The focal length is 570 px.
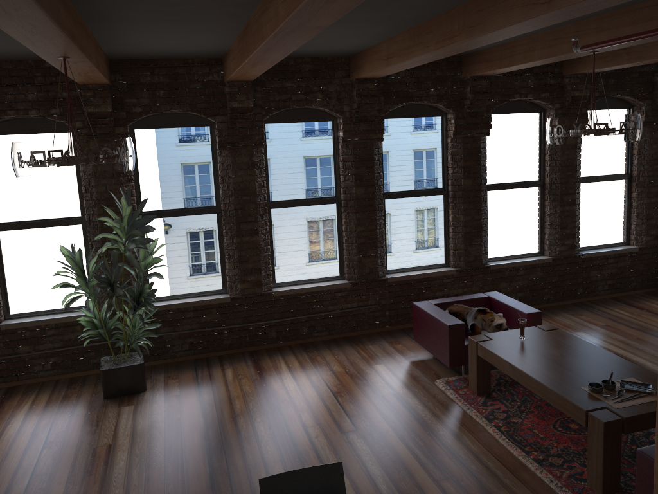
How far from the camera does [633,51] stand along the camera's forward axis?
6.32 meters

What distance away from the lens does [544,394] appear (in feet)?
14.2

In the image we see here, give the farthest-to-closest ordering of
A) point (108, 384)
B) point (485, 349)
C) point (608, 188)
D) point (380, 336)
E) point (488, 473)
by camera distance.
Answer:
point (608, 188) → point (380, 336) → point (108, 384) → point (485, 349) → point (488, 473)

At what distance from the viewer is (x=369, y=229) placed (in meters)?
7.04

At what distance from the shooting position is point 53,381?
6.20 meters

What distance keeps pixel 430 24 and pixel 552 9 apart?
155 cm

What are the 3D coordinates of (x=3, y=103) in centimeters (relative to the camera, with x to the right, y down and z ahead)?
(-328, -118, 573)

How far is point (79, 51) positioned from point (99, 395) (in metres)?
3.59

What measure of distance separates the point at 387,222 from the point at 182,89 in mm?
2965

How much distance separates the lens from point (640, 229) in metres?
8.25

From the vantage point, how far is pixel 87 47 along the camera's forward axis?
418 centimetres

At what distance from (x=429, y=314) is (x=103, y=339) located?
342 cm

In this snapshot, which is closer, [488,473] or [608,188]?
[488,473]

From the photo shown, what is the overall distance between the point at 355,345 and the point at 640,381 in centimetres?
326

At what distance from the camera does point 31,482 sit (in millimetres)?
4331

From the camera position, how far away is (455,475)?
4.16 metres

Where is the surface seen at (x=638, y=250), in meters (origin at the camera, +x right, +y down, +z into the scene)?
(4.47, 0.43, 8.23)

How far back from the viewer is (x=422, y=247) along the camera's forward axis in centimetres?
746

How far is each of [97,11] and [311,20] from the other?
1.63 metres

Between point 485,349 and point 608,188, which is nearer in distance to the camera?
point 485,349

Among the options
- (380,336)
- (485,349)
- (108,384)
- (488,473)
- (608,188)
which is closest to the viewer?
(488,473)

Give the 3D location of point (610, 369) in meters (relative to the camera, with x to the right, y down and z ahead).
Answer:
(2.23, 1.18, 4.52)

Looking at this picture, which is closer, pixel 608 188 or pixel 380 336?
pixel 380 336
